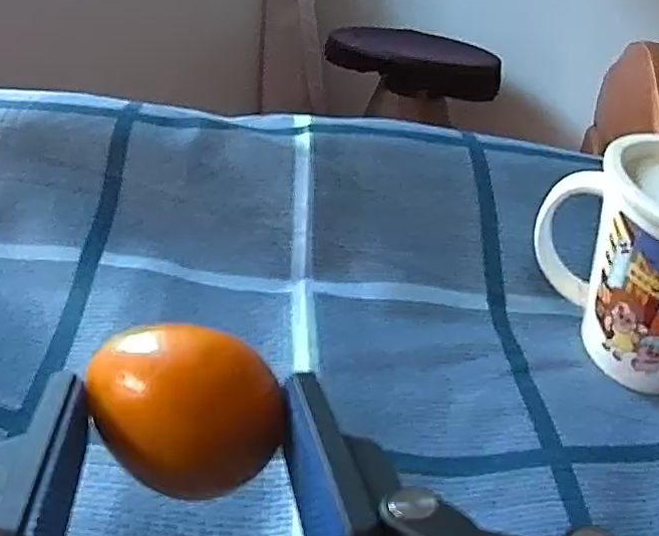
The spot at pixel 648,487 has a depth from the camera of 0.2 m.
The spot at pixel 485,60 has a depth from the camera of 1.9 m.
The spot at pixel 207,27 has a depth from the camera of 2.0 m.
